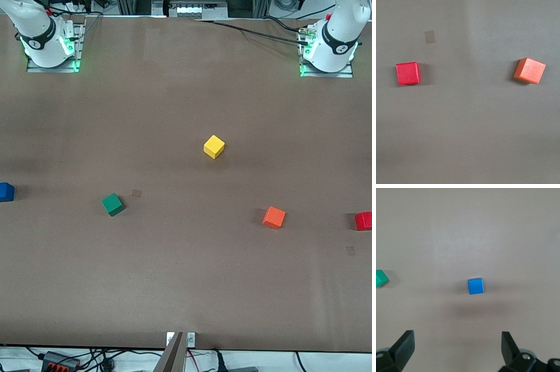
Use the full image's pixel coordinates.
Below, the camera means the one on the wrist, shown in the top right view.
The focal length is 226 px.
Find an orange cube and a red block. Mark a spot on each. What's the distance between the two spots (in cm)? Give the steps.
Orange cube: pixel (529, 70), depth ~ 52.6 cm
Red block: pixel (407, 73), depth ~ 52.6 cm
Difference in the image plane ~ 28.6 cm
Depth difference = 52.6 - 52.6 = 0.0 cm
Straight-line distance = sqrt(difference in the image plane**2 + depth difference**2) = sqrt(28.6**2 + 0.0**2) = 28.6 cm
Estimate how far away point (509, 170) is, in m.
0.608
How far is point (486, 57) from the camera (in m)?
0.568
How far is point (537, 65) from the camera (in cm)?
52.5
